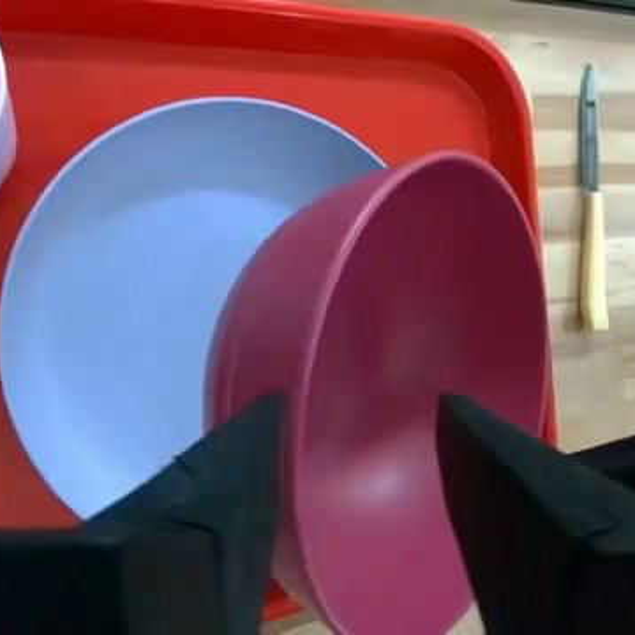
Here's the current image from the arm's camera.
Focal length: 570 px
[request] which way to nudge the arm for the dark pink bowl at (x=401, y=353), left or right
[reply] right
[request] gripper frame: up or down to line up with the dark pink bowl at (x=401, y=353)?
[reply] down
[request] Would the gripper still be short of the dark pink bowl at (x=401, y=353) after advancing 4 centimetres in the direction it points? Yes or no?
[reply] yes
